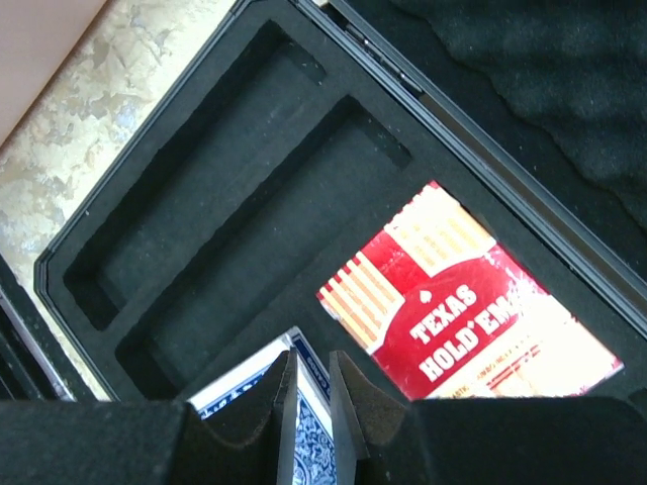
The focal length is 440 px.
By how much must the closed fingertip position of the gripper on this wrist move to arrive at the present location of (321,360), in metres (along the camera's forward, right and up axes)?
(0.041, 0.003, -0.012)

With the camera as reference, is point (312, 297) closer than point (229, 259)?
Yes

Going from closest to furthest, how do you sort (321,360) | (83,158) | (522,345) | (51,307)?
(522,345)
(321,360)
(51,307)
(83,158)

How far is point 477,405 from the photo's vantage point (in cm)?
3.4

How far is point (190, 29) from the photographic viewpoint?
0.871ft

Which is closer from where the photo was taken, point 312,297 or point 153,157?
point 312,297

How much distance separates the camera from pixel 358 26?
0.18 metres

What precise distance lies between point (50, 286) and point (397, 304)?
0.19m

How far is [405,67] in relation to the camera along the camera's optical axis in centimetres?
17.1

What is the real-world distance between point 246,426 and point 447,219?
5.41 inches

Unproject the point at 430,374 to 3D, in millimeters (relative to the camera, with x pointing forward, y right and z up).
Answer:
(166, 40, -50)

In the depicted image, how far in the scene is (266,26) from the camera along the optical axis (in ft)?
0.65

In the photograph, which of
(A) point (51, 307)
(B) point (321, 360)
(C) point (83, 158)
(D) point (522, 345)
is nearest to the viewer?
(D) point (522, 345)

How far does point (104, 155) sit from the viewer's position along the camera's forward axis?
0.29 m

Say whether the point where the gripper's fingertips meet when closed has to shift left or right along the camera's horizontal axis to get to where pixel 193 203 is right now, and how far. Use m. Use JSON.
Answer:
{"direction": "left", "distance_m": 0.066}

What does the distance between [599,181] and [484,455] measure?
154 mm

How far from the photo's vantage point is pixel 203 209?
231 mm

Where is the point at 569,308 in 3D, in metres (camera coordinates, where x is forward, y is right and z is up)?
(0.156, 0.088, -0.024)

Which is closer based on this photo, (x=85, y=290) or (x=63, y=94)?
(x=85, y=290)

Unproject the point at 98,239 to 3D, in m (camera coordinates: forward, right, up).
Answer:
(0.234, -0.121, 0.001)

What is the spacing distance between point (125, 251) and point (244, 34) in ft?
0.44

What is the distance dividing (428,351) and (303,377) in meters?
0.05

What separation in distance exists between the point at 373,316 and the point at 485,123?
0.279 feet

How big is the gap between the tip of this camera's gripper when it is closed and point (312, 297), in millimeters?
45

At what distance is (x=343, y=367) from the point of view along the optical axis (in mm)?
117

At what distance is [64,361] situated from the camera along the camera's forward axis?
32.5 centimetres

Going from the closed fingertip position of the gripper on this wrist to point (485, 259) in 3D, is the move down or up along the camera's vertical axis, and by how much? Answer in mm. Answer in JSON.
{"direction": "up", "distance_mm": 32}
